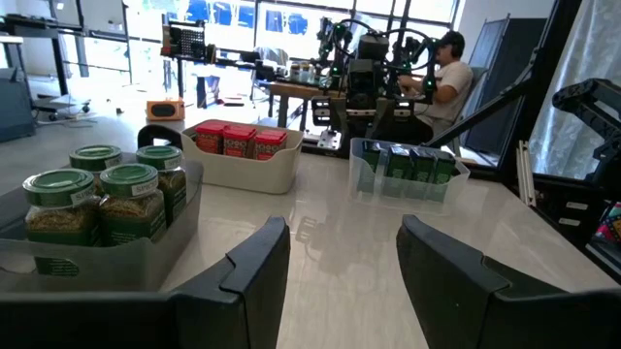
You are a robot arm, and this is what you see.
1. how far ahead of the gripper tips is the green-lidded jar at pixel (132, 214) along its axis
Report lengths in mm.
160 mm
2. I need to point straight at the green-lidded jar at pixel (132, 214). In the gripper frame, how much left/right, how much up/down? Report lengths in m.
left by 0.18 m, then down by 0.07 m
